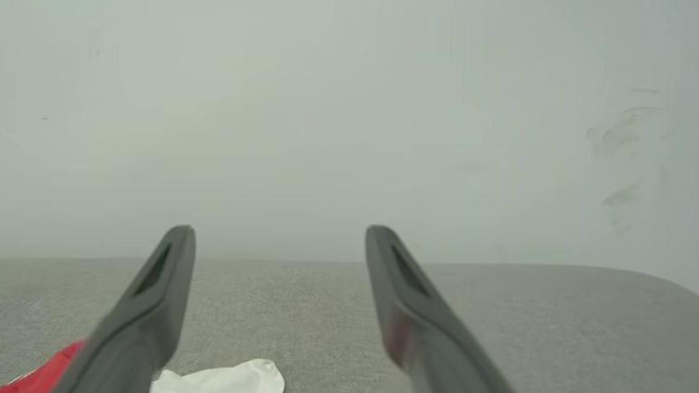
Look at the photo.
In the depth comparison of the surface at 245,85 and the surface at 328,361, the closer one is the surface at 328,361.
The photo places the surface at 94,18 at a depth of 57.3 cm.
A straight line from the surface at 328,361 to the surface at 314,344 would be 2.4 cm long.
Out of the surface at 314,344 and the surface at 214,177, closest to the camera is the surface at 314,344.
